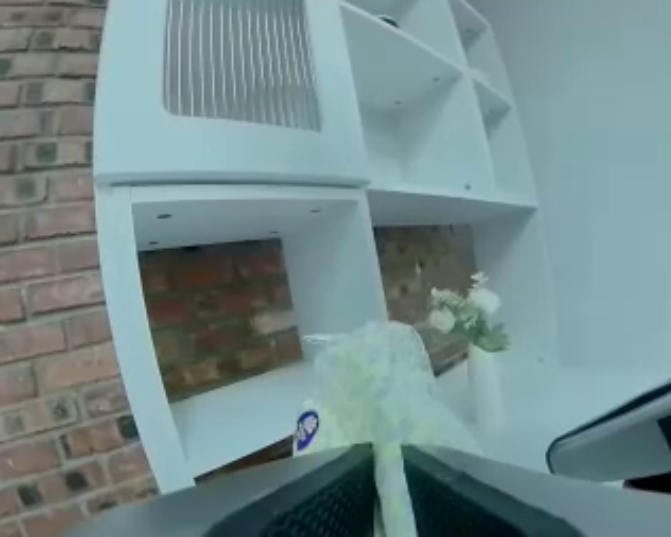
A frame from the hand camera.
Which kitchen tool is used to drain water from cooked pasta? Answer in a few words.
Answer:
A colander or strainer
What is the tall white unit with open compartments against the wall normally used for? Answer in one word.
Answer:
Storage
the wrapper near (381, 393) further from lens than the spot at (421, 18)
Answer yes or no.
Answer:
No.
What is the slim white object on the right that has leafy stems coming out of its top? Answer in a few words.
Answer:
A vase of flowers
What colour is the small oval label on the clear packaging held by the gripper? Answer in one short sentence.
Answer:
The label is blue or purple.
